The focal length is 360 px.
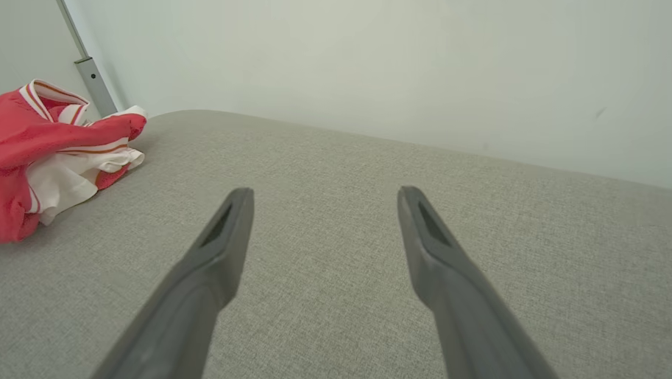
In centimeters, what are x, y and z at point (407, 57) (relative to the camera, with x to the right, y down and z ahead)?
(9.8, -17.9, 48.3)

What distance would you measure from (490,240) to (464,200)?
0.048 meters

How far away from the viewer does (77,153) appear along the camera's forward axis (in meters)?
0.340

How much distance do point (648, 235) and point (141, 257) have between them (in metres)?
0.357

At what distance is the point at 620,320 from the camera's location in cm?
19.4

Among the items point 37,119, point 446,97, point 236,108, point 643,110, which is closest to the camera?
point 37,119

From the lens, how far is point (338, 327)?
20.9cm

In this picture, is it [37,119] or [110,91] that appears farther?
[110,91]

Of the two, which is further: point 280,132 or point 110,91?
point 110,91

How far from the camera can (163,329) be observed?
66 mm

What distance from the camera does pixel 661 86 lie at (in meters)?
0.357

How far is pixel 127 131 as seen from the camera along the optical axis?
0.400 metres

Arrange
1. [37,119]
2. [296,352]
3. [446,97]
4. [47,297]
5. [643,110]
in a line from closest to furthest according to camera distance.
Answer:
[296,352] → [47,297] → [37,119] → [643,110] → [446,97]

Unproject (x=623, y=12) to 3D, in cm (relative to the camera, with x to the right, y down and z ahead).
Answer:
(28.7, -17.5, 34.0)

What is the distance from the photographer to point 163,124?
0.506m

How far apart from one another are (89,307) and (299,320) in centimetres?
14.6

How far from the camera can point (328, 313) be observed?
0.710 feet

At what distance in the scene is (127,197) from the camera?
1.136 ft

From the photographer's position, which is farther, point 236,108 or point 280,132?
point 236,108

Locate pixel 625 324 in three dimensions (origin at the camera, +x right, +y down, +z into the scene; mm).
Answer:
(151, 71, 191)

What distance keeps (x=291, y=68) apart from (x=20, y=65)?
66.6 centimetres

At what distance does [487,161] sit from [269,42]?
41.9 centimetres

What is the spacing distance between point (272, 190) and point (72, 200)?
0.651ft
